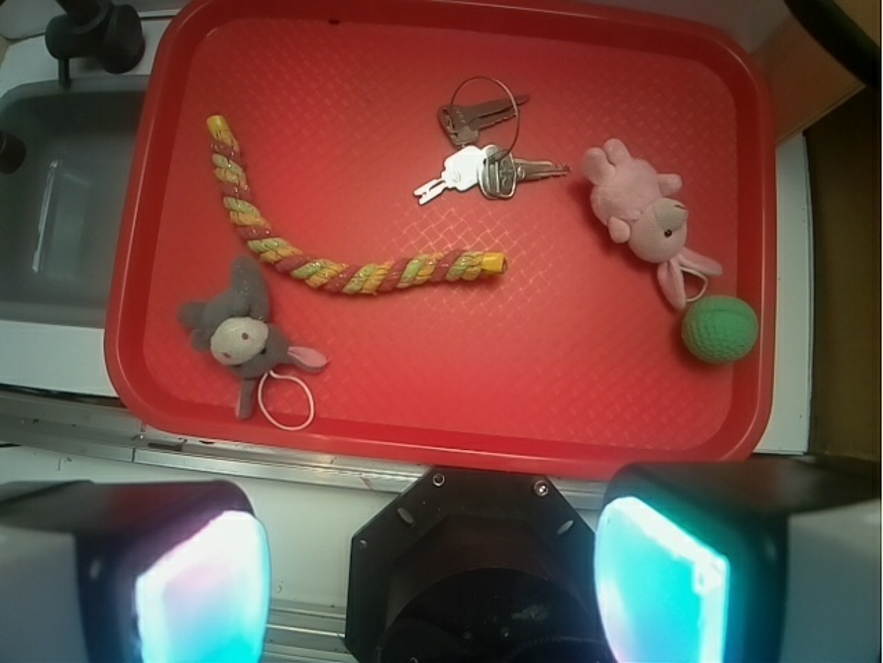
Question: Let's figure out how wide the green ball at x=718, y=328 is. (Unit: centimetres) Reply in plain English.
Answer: To fit around the green ball at x=718, y=328, the fingers should spread 4.5 cm.

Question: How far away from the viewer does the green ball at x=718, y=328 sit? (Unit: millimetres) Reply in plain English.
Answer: From the lens, the green ball at x=718, y=328 is about 263 mm away.

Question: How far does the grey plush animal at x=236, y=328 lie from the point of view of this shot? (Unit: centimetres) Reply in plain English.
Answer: From the viewpoint of this photo, the grey plush animal at x=236, y=328 is 24.7 cm away.

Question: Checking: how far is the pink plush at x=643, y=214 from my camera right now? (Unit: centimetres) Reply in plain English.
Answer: The pink plush at x=643, y=214 has a depth from the camera of 26.4 cm.

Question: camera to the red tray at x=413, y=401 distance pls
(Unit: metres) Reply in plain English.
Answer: Relative to the camera, the red tray at x=413, y=401 sits at a depth of 0.284 m.

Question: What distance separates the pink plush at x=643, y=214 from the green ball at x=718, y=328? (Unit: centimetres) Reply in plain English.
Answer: Taking depth into account, the pink plush at x=643, y=214 and the green ball at x=718, y=328 are 8.1 cm apart.

